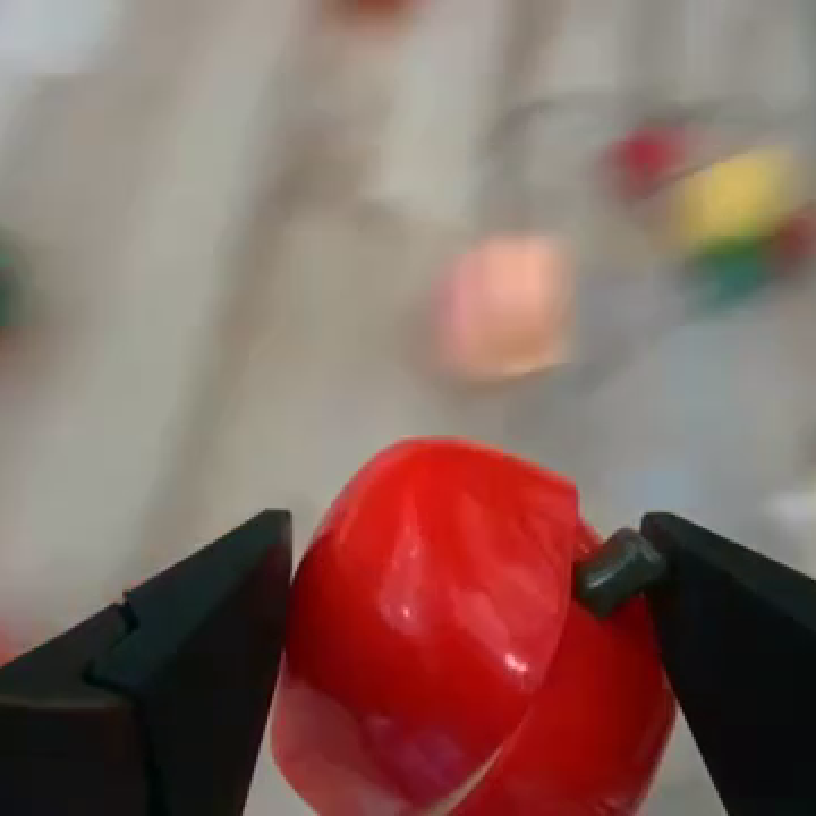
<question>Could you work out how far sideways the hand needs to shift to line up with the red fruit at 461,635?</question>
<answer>The lateral offset of the red fruit at 461,635 from the gripper fingertips is 0.3 cm to the left.</answer>
